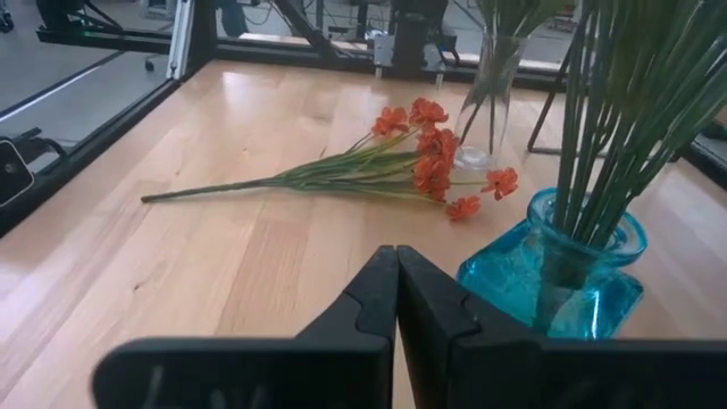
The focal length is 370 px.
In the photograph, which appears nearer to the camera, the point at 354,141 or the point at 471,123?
the point at 471,123

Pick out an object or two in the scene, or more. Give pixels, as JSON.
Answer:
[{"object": "clear glass vase", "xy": [494, 96]}]

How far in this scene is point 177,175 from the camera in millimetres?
362

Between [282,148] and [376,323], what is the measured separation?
0.381 m

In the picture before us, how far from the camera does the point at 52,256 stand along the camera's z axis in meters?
0.270

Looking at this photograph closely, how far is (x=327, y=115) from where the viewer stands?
19.64 inches

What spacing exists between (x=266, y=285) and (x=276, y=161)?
170mm

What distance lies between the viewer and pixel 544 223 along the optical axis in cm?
14.8

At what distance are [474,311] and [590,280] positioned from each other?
10.6 centimetres

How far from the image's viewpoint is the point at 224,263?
11.03 inches

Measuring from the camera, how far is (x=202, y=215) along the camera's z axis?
32.0 centimetres

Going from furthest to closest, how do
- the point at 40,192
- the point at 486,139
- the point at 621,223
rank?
1. the point at 486,139
2. the point at 40,192
3. the point at 621,223

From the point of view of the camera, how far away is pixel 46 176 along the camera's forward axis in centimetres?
32.7

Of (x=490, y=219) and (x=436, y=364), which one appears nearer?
(x=436, y=364)

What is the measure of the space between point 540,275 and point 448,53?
0.581 m

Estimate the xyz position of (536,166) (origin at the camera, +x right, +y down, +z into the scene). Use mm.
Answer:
(207, -45, 440)

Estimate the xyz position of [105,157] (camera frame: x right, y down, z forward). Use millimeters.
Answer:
(-266, -48, 376)

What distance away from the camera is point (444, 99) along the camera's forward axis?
57.7 cm
